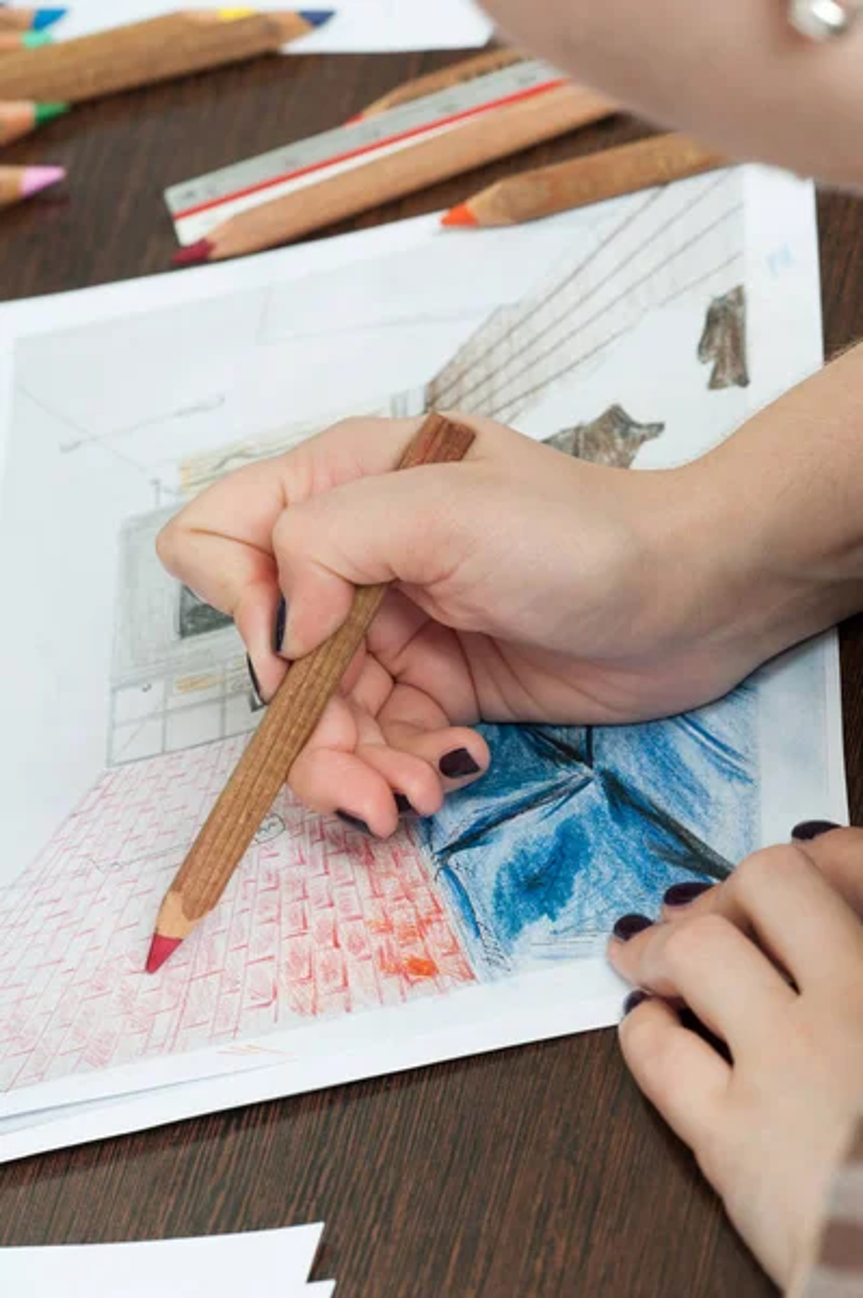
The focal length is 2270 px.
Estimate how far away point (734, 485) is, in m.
0.60
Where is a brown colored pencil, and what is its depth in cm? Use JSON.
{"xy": [282, 738], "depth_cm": 56.9}
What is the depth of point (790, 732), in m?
0.59
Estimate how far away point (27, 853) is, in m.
0.60
